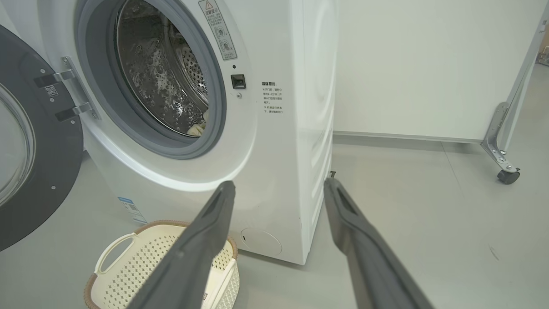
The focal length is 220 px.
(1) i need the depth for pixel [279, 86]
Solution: I'd say 32.0 cm.
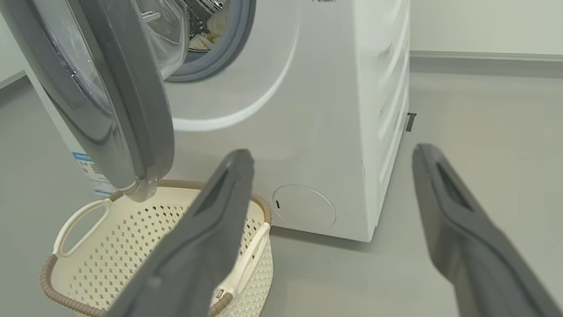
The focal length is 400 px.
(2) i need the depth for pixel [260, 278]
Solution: I'd say 60.5 cm.
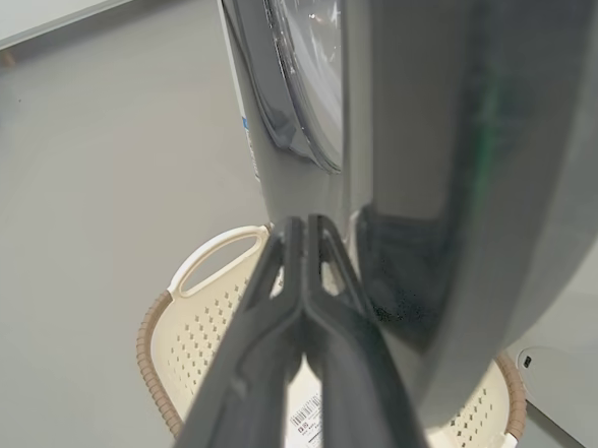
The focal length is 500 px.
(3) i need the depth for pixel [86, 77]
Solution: I'd say 105.6 cm.
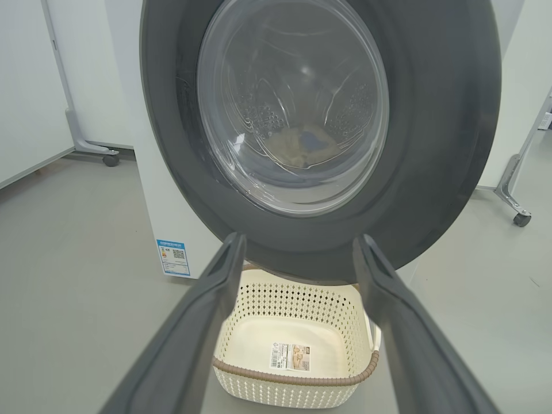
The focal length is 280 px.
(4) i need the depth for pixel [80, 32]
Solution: I'd say 104.9 cm.
